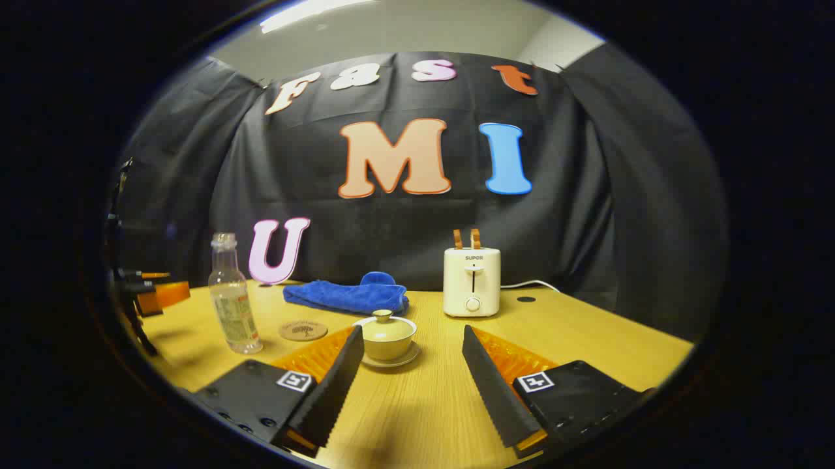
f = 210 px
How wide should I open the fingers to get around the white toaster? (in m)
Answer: Approx. 0.126 metres
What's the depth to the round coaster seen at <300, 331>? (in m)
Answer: Approx. 0.316 metres
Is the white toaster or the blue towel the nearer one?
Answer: The white toaster
